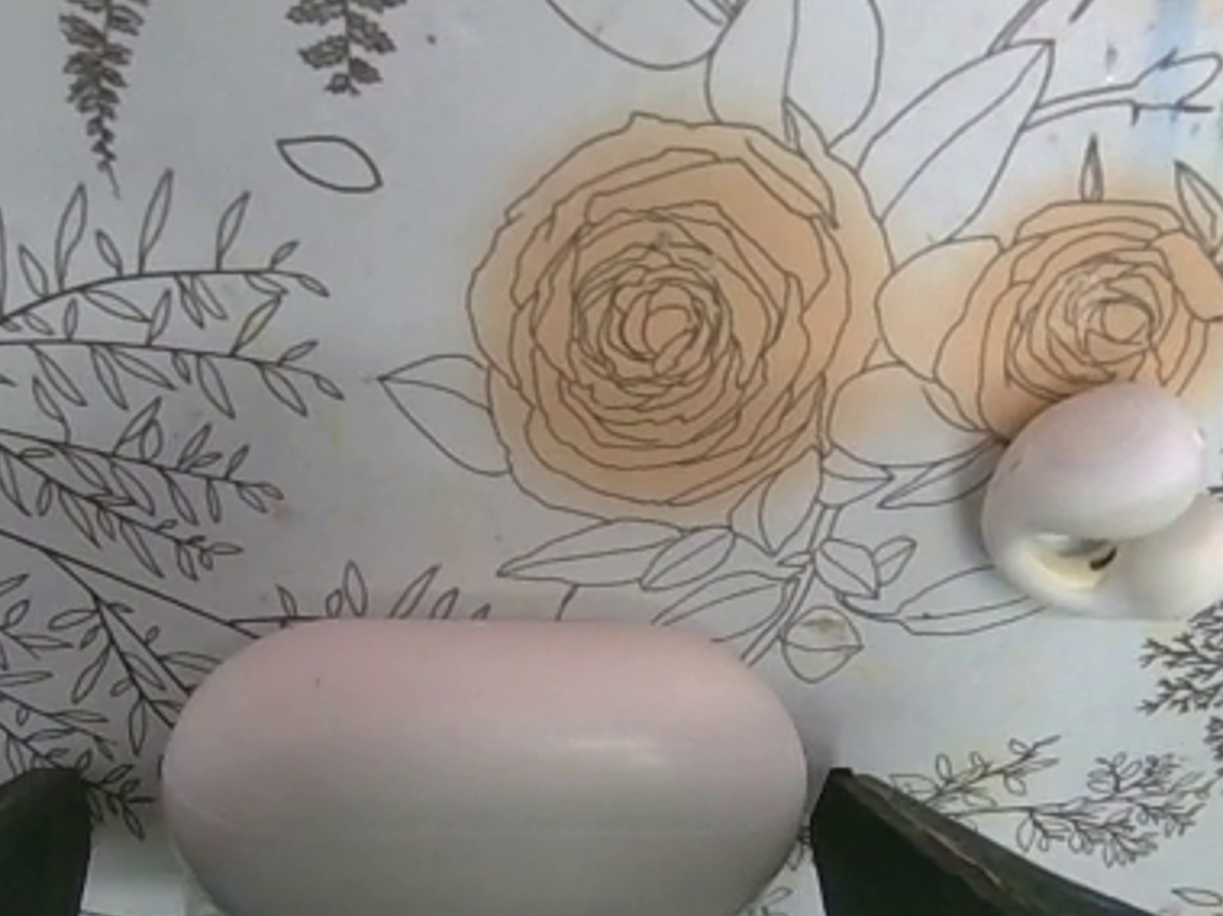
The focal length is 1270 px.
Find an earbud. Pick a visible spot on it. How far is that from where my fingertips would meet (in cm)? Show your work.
Where the fingertips would meet: at (450, 803), depth: about 14.9 cm
Earbud: at (1101, 517), depth: about 12.1 cm
Ahead = object depth - fingertip depth = 12.1 - 14.9 = -2.8 cm
Right of the fingertips: about 6.3 cm
Down from the fingertips: about -3.1 cm
Total distance = sqrt(ahead^2 + right^2 + down^2) = sqrt((-2.8)^2 + 6.3^2 + (-3.1)^2) = 7.6 cm
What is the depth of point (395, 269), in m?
0.119
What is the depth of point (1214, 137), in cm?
11.5
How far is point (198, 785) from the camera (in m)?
0.128
